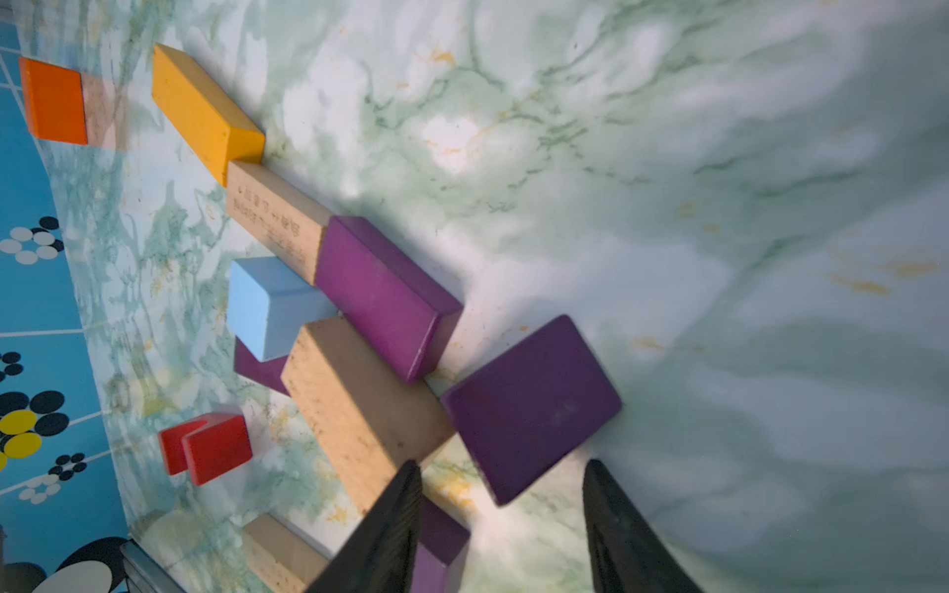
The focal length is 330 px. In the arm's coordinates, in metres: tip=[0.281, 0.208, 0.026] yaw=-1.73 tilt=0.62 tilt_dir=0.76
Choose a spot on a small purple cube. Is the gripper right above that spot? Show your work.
Small purple cube: at (440, 552)
Spot straight below the gripper: (523, 446)
Offset right in the image: about -0.026 m
Offset up in the image: about -0.039 m
Image right, in the arm's axes = (cos(yaw), sin(yaw)) = (cos(-1.73), sin(-1.73)) = (-0.159, -0.987)
Image up, in the arm's axes = (-sin(yaw), cos(yaw)) = (0.987, -0.159)
Move = offset right * image right + offset up * image up = -0.026 * (-0.159, -0.987) + (-0.039) * (0.987, -0.159) = (-0.034, 0.032) m
Goal = tip + move = (0.281, 0.208) + (-0.034, 0.032) = (0.247, 0.240) m
Distance to move = sqrt((-0.034)^2 + 0.032^2) = 0.047 m
Lined up (within 0.02 m)? 0.047 >= 0.02, so no
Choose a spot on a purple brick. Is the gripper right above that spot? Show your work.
Purple brick: at (532, 404)
Spot straight below the gripper: (523, 446)
Offset right in the image: about 0.010 m
Offset up in the image: about 0.024 m
Image right, in the arm's axes = (cos(yaw), sin(yaw)) = (cos(-1.73), sin(-1.73)) = (-0.159, -0.987)
Image up, in the arm's axes = (-sin(yaw), cos(yaw)) = (0.987, -0.159)
Move = offset right * image right + offset up * image up = 0.010 * (-0.159, -0.987) + 0.024 * (0.987, -0.159) = (0.022, -0.014) m
Goal = tip + move = (0.281, 0.208) + (0.022, -0.014) = (0.303, 0.194) m
Distance to move = sqrt(0.022^2 + (-0.014)^2) = 0.026 m
Lined up (within 0.02 m)? 0.026 >= 0.02, so no
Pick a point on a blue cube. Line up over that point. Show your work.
Blue cube: at (272, 301)
Spot straight below the gripper: (523, 446)
Offset right in the image: about -0.089 m
Offset up in the image: about 0.043 m
Image right, in the arm's axes = (cos(yaw), sin(yaw)) = (cos(-1.73), sin(-1.73)) = (-0.159, -0.987)
Image up, in the arm's axes = (-sin(yaw), cos(yaw)) = (0.987, -0.159)
Move = offset right * image right + offset up * image up = -0.089 * (-0.159, -0.987) + 0.043 * (0.987, -0.159) = (0.057, 0.081) m
Goal = tip + move = (0.281, 0.208) + (0.057, 0.081) = (0.338, 0.289) m
Distance to move = sqrt(0.057^2 + 0.081^2) = 0.099 m
Lined up before moving (within 0.02 m)? 0.099 >= 0.02, so no
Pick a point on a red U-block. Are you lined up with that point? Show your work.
Red U-block: at (205, 445)
Spot straight below the gripper: (523, 446)
Offset right in the image: about -0.196 m
Offset up in the image: about -0.046 m
Image right, in the arm's axes = (cos(yaw), sin(yaw)) = (cos(-1.73), sin(-1.73)) = (-0.159, -0.987)
Image up, in the arm's axes = (-sin(yaw), cos(yaw)) = (0.987, -0.159)
Move = offset right * image right + offset up * image up = -0.196 * (-0.159, -0.987) + (-0.046) * (0.987, -0.159) = (-0.014, 0.201) m
Goal = tip + move = (0.281, 0.208) + (-0.014, 0.201) = (0.267, 0.409) m
Distance to move = sqrt((-0.014)^2 + 0.201^2) = 0.201 m
Lined up (within 0.02 m)? 0.201 >= 0.02, so no
